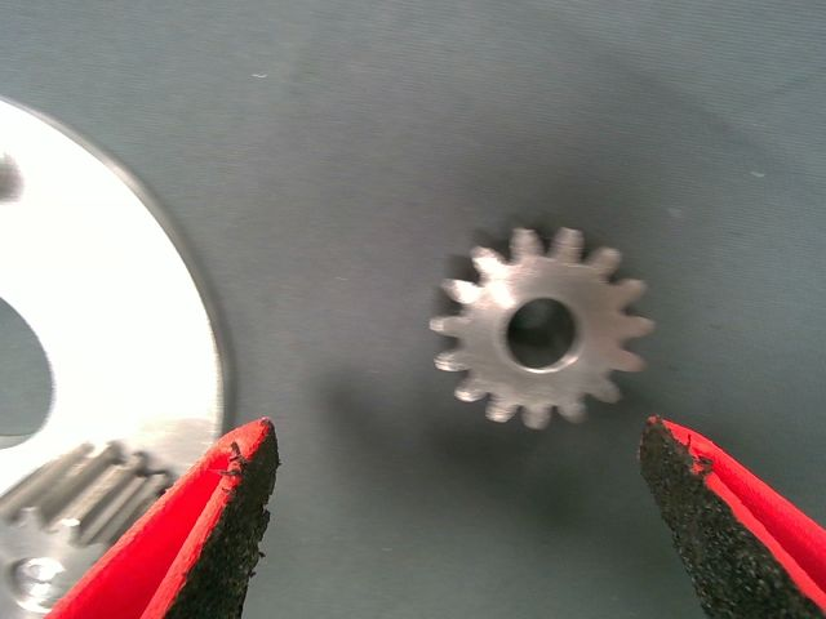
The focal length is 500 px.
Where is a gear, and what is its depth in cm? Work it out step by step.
Location: (558, 276)
Opposite edges: (521, 407), (566, 228)
Size in pixels = √((566 - 521)² + (407 - 228)²) = 185 px
Physical size ≈ 3.9 cm
Depth = focal length × physical size / size in pixels = 500 × 3.9 / 185 = 10.5 cm
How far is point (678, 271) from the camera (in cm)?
11.8
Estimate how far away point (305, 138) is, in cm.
11.4
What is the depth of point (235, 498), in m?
0.075
